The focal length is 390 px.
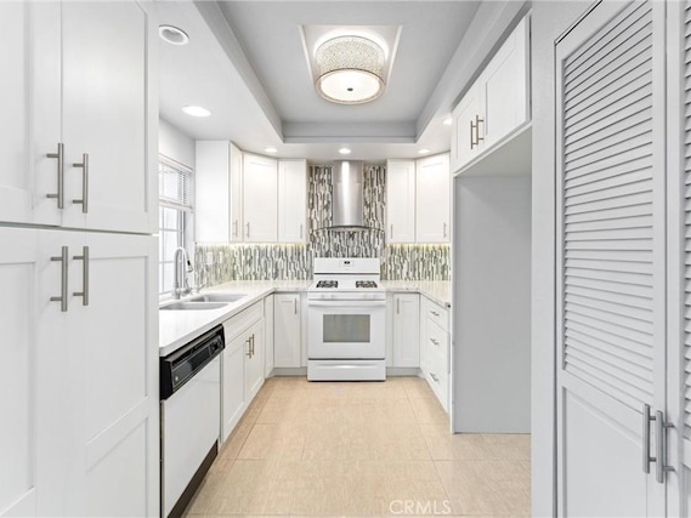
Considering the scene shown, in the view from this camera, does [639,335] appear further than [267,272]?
No

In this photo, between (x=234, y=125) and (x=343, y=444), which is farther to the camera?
(x=234, y=125)

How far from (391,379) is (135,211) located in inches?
126

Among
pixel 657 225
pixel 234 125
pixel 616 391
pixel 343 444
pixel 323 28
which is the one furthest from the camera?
pixel 234 125

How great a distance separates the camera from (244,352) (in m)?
2.88

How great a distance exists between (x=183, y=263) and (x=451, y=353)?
2.14 meters

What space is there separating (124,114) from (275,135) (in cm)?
227

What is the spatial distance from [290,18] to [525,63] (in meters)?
1.16

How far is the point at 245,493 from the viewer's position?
204 centimetres

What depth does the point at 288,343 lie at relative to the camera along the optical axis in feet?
12.9

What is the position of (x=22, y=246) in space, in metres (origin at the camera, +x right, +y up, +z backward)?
(-0.67, 0.03, -0.82)

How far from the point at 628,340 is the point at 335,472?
69.3 inches

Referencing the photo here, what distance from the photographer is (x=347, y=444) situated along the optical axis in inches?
100

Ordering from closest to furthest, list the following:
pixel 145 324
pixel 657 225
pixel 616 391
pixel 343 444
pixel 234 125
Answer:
pixel 657 225
pixel 616 391
pixel 145 324
pixel 343 444
pixel 234 125

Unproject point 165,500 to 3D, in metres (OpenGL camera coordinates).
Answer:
(-0.74, -0.99, -1.62)

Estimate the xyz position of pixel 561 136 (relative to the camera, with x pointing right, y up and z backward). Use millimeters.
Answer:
(713, 405, -1301)

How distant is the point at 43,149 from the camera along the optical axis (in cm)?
87

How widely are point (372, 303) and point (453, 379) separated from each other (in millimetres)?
1267

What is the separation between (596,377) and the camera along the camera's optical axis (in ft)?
3.71

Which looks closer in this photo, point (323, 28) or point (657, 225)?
point (657, 225)

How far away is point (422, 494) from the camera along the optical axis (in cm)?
203

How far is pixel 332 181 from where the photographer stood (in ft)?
14.6

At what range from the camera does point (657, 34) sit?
879 mm
